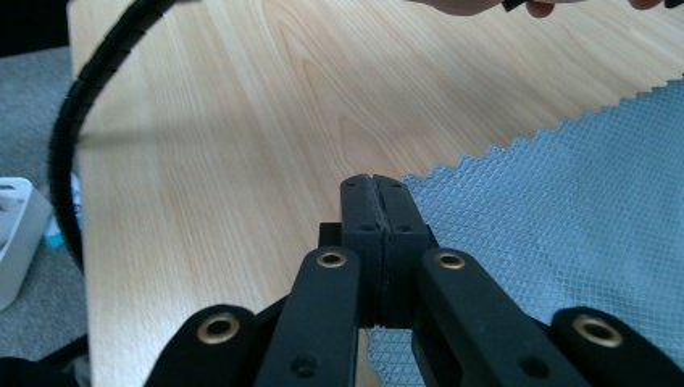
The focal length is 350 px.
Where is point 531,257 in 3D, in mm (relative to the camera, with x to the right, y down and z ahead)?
(90, 30, 164)

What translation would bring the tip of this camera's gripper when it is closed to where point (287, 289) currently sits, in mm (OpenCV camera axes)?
(-32, 33, 41)

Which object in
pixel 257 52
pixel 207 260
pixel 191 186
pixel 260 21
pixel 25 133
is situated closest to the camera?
pixel 207 260

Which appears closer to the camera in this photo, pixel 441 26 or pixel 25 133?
pixel 441 26

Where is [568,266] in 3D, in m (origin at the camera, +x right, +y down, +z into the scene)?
(0.108, 0.034, 0.164)

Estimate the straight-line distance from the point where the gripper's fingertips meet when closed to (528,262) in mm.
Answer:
97

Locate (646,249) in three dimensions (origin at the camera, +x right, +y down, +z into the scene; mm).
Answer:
(152, 27, 173)

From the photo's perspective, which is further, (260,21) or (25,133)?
(25,133)

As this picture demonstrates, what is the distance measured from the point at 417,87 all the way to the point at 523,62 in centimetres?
9.5

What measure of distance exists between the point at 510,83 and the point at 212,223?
0.22 meters

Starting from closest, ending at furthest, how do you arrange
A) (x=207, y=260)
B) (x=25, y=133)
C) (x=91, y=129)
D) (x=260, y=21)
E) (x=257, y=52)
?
(x=207, y=260), (x=91, y=129), (x=257, y=52), (x=260, y=21), (x=25, y=133)

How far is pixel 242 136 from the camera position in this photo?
0.20 m

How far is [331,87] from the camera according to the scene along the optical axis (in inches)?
9.17

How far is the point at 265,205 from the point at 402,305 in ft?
0.36

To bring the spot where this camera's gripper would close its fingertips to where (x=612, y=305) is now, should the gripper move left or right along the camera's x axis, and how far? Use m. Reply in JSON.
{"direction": "right", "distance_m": 0.114}

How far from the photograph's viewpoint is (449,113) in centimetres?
22.7

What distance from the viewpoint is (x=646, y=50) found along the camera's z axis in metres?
0.28

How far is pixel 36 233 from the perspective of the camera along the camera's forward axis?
40.26 inches

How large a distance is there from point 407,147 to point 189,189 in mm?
123

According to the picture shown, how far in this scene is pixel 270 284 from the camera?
0.15 meters

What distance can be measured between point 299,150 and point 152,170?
0.08m

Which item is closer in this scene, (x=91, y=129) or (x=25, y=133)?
(x=91, y=129)

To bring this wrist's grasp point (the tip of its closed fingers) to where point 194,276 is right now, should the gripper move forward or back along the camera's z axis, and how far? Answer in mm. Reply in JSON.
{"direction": "forward", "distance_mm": 43}

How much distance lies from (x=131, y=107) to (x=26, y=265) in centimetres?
112.3

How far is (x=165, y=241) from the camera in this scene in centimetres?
16.5

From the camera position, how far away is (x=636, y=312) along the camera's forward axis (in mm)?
155

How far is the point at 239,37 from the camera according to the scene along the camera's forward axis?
26.0 centimetres
